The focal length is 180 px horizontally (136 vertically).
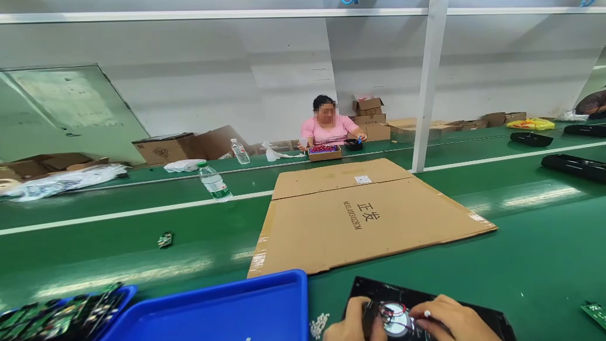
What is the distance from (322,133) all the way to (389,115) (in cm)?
196.5

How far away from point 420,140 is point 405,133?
0.699m

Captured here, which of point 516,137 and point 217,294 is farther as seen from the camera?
point 516,137

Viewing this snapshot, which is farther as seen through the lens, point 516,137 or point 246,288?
point 516,137

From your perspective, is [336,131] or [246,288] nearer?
[246,288]

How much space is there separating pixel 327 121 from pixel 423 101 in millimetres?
903

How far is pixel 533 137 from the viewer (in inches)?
33.66

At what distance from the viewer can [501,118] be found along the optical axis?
273.7 centimetres

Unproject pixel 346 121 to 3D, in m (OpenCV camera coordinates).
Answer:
(0.378, -0.560, 1.525)

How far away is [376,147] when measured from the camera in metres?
1.320

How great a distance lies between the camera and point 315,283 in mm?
403

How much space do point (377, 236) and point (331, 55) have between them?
2.700 m

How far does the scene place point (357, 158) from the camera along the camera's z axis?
120.0 centimetres

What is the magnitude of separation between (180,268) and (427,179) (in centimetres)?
88.8

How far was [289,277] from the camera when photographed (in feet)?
1.330

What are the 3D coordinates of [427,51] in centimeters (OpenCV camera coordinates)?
(41.8, -53.9, 52.9)

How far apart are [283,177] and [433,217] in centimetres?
70.1

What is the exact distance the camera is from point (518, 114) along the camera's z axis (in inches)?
103.15

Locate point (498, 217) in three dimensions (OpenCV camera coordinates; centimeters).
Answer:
(57.0, 18.6, 43.0)

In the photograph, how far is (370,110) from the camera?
2.748m

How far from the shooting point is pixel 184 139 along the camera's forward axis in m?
3.461
